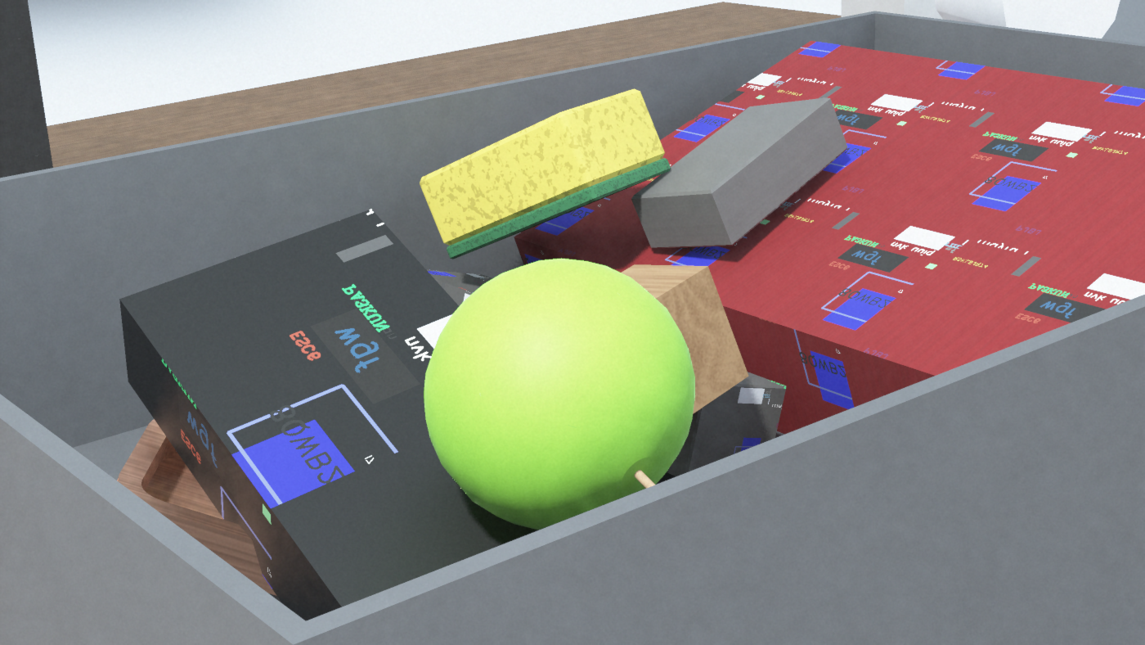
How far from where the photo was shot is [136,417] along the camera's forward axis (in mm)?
705

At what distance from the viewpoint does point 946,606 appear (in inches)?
16.67

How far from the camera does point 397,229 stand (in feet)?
2.513

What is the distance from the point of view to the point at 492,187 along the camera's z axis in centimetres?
69.0

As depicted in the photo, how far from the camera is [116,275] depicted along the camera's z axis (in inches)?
26.94

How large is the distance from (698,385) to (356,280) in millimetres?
123

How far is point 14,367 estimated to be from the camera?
666 mm

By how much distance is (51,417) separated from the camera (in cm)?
68.1

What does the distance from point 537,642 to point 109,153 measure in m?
4.624

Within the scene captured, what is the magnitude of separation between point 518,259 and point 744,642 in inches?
17.92

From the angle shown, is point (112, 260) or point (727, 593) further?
point (112, 260)

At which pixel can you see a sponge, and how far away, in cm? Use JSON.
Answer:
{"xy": [545, 172], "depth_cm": 67.1}

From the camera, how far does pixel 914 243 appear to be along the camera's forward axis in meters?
0.651

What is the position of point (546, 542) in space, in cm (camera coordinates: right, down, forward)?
(-0.5, 4.4, 33.2)

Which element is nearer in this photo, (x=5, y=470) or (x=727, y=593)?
(x=727, y=593)

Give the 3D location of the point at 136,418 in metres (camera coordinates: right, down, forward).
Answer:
(-0.187, 0.041, 0.705)

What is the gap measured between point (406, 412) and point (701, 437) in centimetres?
14.1

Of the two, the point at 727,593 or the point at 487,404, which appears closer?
the point at 727,593
